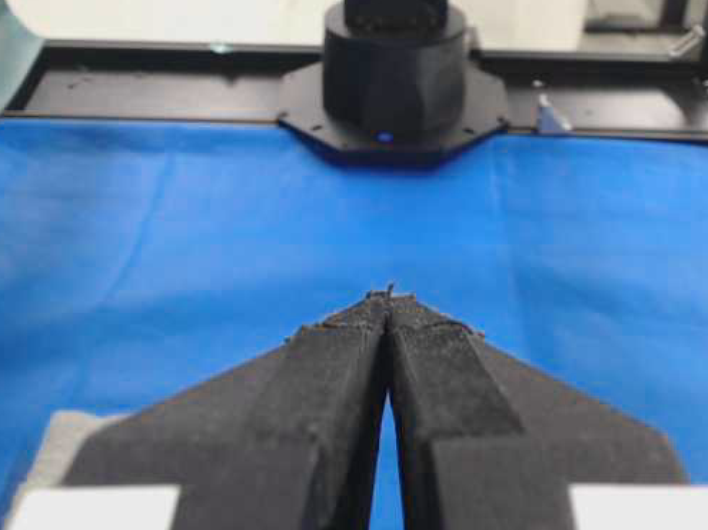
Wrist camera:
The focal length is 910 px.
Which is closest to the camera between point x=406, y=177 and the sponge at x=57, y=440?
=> The sponge at x=57, y=440.
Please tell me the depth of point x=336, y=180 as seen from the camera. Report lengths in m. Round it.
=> 0.70 meters.
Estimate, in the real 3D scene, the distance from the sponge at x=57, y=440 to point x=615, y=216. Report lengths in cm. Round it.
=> 60 centimeters.
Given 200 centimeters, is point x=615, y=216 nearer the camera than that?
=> Yes.
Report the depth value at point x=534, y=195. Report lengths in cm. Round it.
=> 68 centimeters.
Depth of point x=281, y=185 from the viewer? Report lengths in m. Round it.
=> 0.70 meters.
